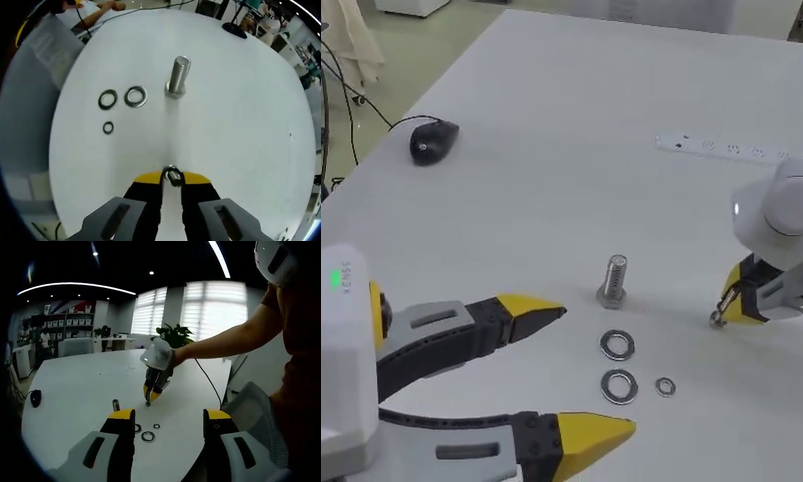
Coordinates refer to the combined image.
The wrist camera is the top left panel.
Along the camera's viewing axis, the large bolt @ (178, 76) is 13.0 centimetres out.
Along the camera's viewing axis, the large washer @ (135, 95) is 17.0 centimetres out.
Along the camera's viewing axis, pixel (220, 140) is 15.6 centimetres out.
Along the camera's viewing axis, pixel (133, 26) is 23.1 centimetres out.
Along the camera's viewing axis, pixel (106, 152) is 14.4 centimetres out.
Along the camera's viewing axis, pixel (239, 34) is 25.0 centimetres out.
